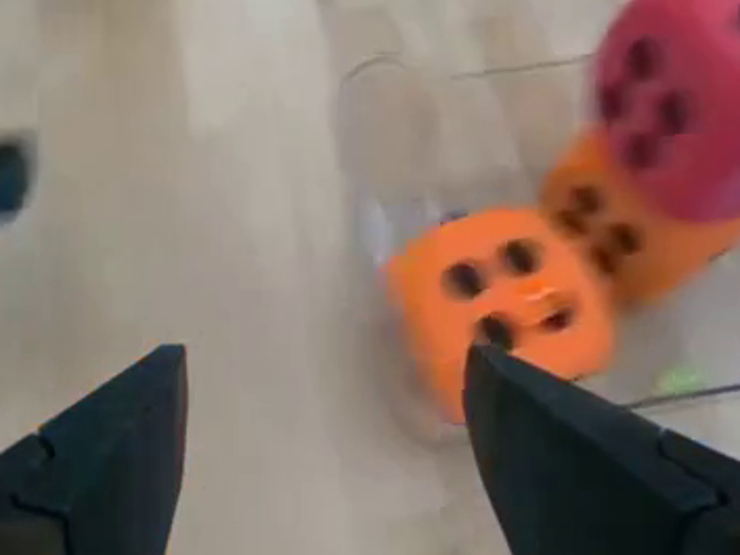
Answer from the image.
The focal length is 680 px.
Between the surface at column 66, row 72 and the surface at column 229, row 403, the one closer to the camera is the surface at column 229, row 403.
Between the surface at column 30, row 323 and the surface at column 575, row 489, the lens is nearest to the surface at column 575, row 489.
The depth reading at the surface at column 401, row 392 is 35.6 centimetres.
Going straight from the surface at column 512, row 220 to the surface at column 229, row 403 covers 16.4 centimetres.
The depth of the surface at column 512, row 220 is 31.1 centimetres.
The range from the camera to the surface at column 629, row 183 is 31.6 centimetres.
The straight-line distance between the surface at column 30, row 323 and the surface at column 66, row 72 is 17.4 centimetres.
